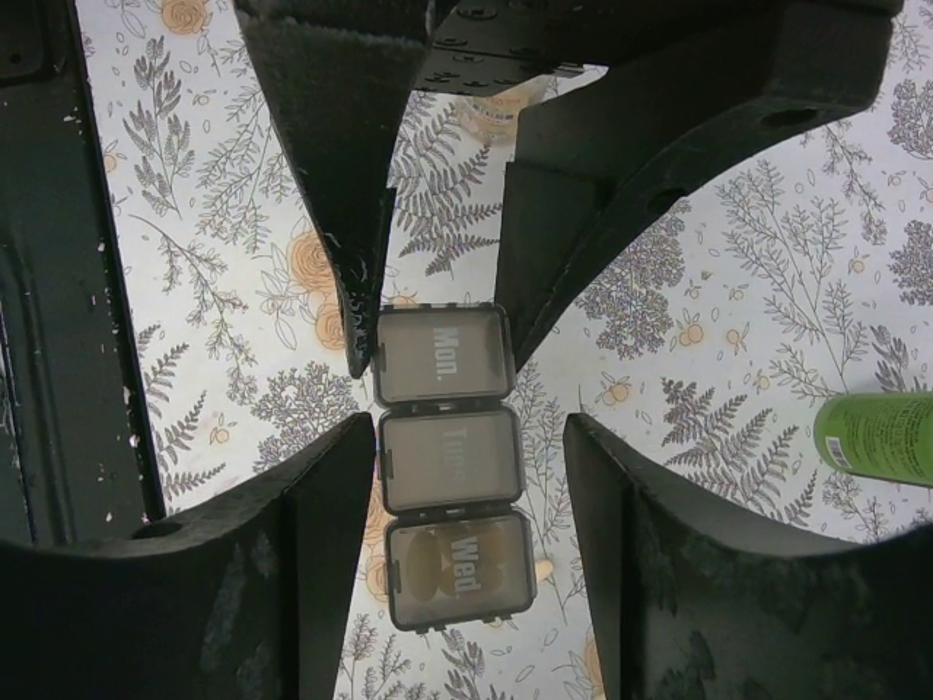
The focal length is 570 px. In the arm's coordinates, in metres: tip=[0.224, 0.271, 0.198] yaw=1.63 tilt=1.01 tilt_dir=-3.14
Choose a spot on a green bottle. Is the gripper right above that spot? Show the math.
Green bottle: pixel (876, 436)
Going straight down, the gripper lands at: (463, 430)
Gap right in the picture ~ 0.227 m
Gap up in the picture ~ -0.004 m
Picture right, in the arm's axes = (cos(yaw), sin(yaw)) = (cos(1.63), sin(1.63)) = (-0.059, 0.998)
Picture up, in the arm's axes = (-sin(yaw), cos(yaw)) = (-0.998, -0.059)
Move = gap right * picture right + gap up * picture up = 0.227 * (-0.059, 0.998) + (-0.004) * (-0.998, -0.059) = (-0.009, 0.227) m
New position = tip + move = (0.224, 0.271) + (-0.009, 0.227) = (0.215, 0.498) m
Distance to move = sqrt((-0.009)**2 + 0.227**2) = 0.227 m
Lined up (within 0.02 m)? 0.227 >= 0.02, so no
